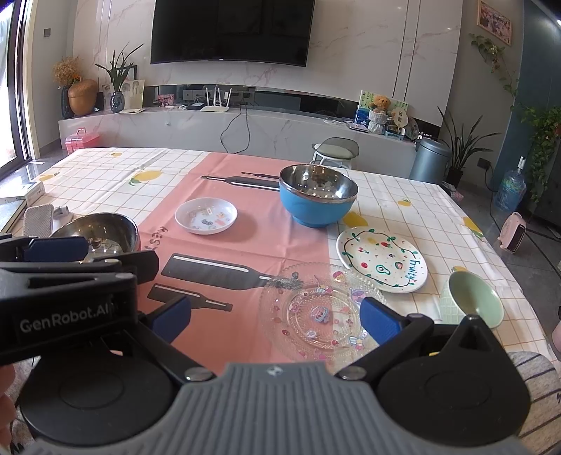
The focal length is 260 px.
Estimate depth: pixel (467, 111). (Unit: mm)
Roughly 1589 millimetres.

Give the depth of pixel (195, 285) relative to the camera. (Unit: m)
Roughly 0.295 metres.

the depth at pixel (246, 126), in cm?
Roughly 169.0 centimetres.

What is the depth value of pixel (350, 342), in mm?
Roughly 248 millimetres.

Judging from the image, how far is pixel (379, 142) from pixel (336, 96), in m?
Roughly 0.482 metres.

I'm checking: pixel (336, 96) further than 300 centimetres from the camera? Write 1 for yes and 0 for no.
0

